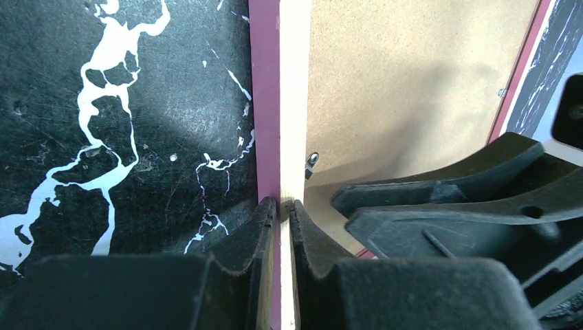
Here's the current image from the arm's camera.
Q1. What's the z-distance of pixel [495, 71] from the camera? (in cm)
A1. ~27.9 cm

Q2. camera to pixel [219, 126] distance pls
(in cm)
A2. ~12.9 cm

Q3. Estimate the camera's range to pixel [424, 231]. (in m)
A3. ~0.133 m

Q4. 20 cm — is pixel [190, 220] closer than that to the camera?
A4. yes

